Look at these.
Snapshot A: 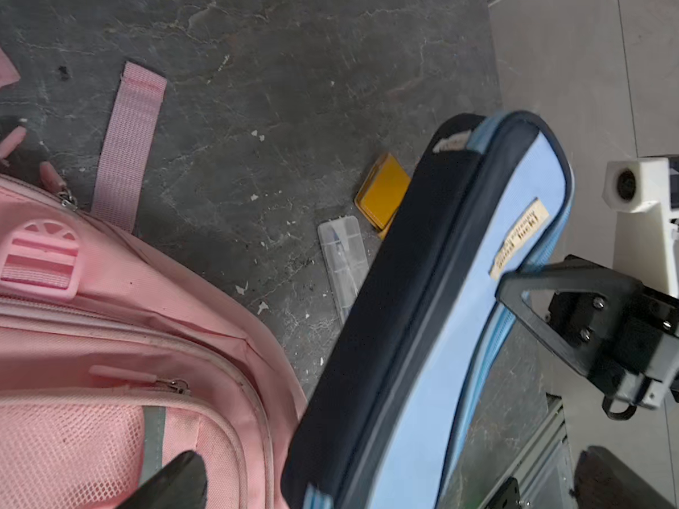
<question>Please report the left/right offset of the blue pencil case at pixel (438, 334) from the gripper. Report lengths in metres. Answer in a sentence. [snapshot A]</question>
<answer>Lining my fingers up with the blue pencil case at pixel (438, 334) takes a sideways move of 0.022m right.</answer>
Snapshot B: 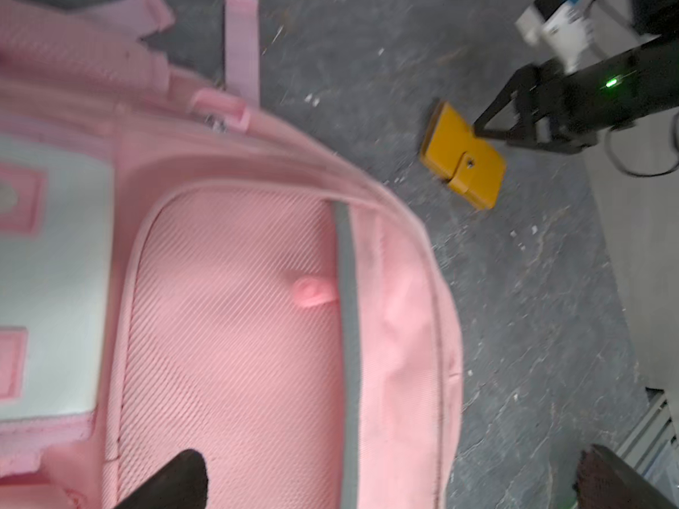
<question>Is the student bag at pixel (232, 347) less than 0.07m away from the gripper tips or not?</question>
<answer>Nope</answer>
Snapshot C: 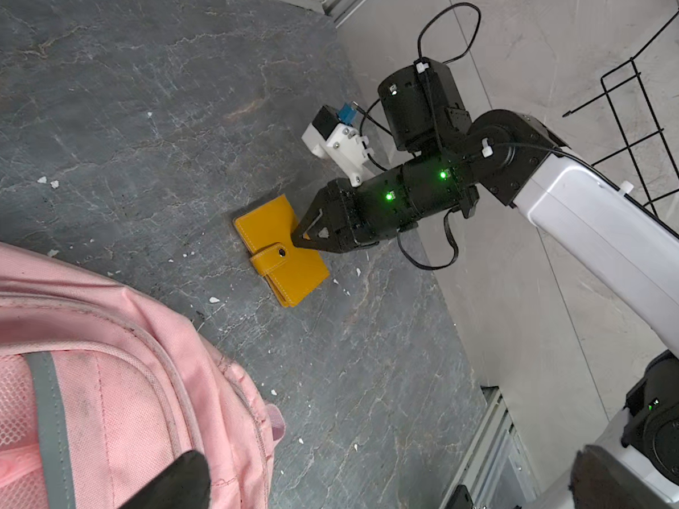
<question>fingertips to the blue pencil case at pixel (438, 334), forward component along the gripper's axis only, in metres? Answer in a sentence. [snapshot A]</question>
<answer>Along the gripper's pointing direction, the blue pencil case at pixel (438, 334) lies ahead of the fingertips by 0.074m.</answer>
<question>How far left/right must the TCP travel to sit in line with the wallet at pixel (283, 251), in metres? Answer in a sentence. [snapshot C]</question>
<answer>Centering the tool tip on the wallet at pixel (283, 251) calls for a sideways translation of 0.119m left.</answer>
